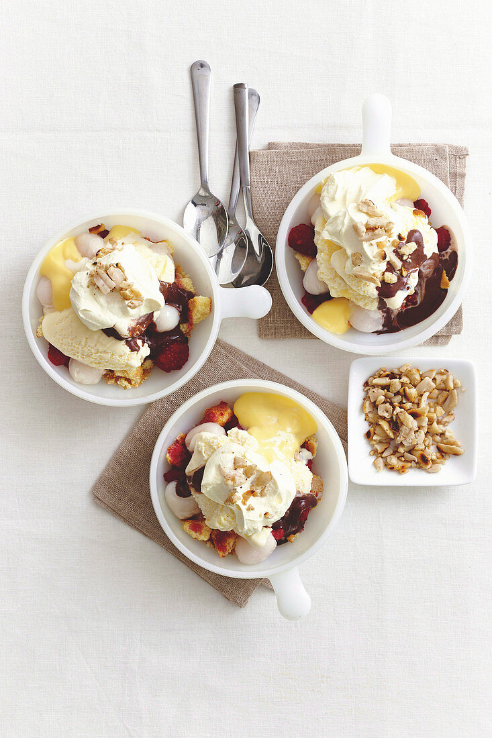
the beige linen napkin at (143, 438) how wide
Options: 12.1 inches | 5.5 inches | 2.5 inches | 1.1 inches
5.5 inches

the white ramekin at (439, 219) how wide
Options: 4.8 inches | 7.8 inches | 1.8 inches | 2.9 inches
4.8 inches

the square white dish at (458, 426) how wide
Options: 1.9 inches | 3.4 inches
3.4 inches

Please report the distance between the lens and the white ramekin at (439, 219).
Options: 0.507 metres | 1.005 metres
0.507 metres

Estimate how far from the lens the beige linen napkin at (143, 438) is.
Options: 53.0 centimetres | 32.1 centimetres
53.0 centimetres

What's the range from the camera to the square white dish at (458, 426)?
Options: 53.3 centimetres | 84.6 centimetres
53.3 centimetres

